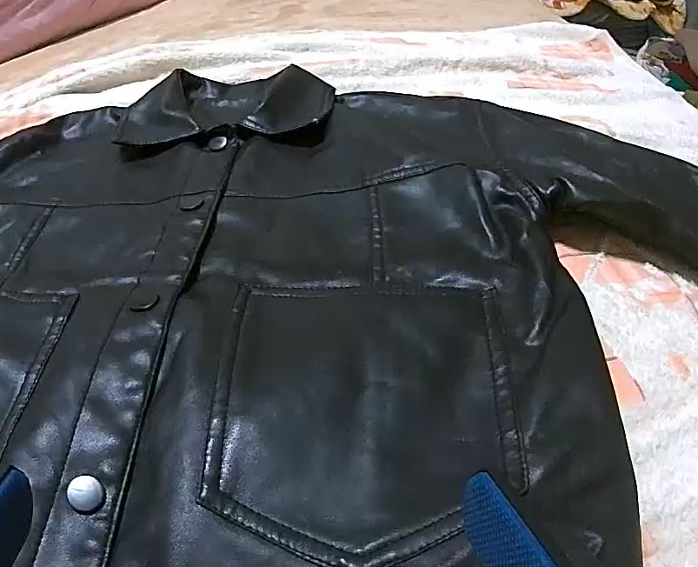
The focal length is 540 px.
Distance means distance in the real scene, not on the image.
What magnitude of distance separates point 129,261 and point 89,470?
0.148 metres

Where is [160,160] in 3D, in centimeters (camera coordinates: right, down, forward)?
(-15.0, -10.2, 40.6)

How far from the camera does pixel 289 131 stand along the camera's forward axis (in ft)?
1.395

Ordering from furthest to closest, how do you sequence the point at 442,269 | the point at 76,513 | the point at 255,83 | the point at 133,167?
the point at 255,83, the point at 133,167, the point at 442,269, the point at 76,513

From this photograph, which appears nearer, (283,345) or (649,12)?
(283,345)

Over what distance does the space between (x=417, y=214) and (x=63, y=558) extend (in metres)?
0.265

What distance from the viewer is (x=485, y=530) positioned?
0.109m

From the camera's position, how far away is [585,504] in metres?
0.178

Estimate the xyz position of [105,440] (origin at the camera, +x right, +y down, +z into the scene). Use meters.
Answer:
(-0.101, 0.066, 0.199)

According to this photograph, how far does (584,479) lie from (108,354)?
8.61 inches

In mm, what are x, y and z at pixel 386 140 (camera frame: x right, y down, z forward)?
(31, -110, 402)

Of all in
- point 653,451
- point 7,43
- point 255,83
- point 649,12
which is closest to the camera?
point 653,451

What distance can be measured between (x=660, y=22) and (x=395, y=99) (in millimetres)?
1631

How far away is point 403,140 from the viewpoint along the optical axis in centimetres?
39.9

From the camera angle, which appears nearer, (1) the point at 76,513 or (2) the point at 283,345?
(1) the point at 76,513

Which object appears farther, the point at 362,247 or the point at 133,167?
the point at 133,167

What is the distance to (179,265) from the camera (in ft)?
0.965

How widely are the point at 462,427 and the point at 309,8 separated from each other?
3.060 feet

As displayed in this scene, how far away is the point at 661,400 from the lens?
0.232m

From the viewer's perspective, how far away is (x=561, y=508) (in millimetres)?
179

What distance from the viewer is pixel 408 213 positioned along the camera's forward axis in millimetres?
329

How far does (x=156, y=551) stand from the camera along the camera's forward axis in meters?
0.168

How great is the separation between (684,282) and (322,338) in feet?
0.785
